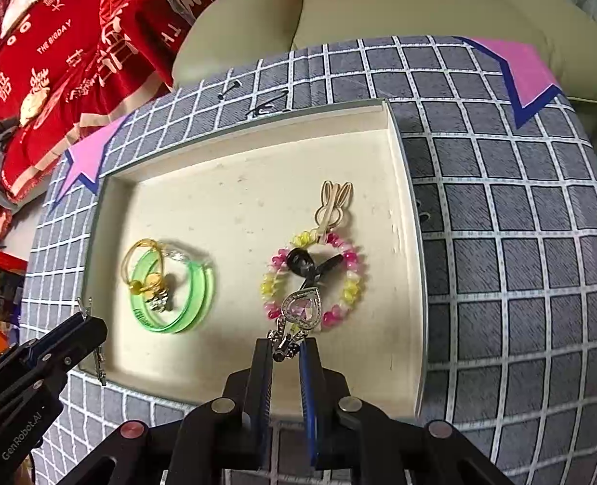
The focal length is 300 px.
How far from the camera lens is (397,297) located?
17.9 centimetres

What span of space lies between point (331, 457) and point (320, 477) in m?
0.142

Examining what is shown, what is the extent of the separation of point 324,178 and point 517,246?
0.151 m

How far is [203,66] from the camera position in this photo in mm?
443

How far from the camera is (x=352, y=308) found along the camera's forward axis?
0.605ft

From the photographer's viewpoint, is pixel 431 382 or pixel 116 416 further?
pixel 116 416

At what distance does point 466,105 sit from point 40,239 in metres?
0.594

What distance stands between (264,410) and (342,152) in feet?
0.641

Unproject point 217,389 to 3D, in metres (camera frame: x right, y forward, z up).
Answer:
(-0.059, 0.192, -0.107)

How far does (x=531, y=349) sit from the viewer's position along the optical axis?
142mm

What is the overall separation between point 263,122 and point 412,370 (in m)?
0.204

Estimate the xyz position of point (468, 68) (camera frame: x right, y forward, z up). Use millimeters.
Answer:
(167, 220, 176)

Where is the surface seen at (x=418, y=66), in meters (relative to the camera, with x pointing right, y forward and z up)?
(0.117, 0.234, 0.174)

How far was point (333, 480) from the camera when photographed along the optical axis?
0.150m

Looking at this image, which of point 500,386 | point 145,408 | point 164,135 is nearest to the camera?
point 500,386

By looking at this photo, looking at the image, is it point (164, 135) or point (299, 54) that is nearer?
point (299, 54)

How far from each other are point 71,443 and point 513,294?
480 millimetres

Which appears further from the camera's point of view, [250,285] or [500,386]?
[250,285]

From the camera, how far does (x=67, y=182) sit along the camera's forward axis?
14.45 inches

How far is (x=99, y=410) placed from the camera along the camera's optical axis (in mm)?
220

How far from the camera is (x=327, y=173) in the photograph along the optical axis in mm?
220

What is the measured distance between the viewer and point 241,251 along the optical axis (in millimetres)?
220

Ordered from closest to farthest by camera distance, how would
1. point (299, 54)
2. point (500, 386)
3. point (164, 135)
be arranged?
point (500, 386), point (299, 54), point (164, 135)
